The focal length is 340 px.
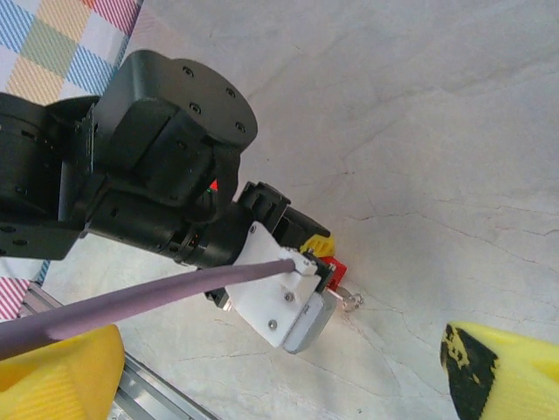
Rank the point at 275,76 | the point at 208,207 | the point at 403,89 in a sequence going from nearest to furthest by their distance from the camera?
the point at 208,207 → the point at 403,89 → the point at 275,76

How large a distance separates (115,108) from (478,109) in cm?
28.3

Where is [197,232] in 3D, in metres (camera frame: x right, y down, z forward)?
(-0.052, 0.014, 0.230)

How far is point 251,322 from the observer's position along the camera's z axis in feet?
0.71

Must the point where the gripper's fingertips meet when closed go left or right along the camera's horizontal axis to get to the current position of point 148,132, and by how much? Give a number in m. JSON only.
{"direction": "left", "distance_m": 0.061}

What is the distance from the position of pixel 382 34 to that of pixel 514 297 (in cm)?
28.9

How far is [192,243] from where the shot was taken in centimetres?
23.2

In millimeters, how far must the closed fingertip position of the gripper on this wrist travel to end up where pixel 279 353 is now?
267

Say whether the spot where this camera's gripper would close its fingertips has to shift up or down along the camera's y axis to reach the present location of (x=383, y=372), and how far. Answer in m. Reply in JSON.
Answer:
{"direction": "down", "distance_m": 0.096}

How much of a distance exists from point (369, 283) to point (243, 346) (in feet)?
0.51

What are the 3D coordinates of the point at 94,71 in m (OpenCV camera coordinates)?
(-0.420, -0.324, 0.790)

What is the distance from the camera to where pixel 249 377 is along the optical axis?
1.150 ft

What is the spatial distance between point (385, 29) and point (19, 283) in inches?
32.71

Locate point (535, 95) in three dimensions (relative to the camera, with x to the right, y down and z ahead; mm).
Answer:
(205, -91, 268)

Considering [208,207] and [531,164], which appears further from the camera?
[531,164]

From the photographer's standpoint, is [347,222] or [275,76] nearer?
[347,222]

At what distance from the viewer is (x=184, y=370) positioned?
405mm

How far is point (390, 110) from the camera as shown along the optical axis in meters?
0.34

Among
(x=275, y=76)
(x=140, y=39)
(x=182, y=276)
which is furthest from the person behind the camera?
(x=140, y=39)

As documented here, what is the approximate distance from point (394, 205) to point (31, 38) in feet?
2.60

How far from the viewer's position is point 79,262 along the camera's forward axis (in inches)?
24.77

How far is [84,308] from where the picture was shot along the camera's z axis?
0.265ft

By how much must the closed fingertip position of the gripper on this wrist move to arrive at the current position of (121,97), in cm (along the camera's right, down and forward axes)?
(-7.2, -8.7, 6.5)

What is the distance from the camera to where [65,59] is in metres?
0.74

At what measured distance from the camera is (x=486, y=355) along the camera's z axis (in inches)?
2.91

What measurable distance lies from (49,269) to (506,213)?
30.94 inches

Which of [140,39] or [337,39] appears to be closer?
[337,39]
